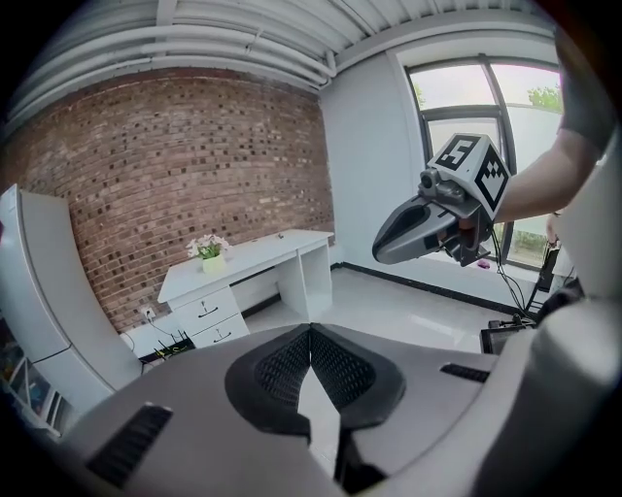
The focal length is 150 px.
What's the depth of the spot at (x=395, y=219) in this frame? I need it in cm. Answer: About 19.7 cm.
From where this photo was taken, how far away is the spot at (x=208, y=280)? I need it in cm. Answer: About 65.2 cm.
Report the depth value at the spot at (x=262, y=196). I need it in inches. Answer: About 55.1 in.
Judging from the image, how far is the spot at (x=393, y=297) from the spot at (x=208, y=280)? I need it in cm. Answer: About 165.4 cm.
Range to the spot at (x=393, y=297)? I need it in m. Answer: About 1.430 m.
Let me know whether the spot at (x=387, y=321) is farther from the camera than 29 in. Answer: Yep.
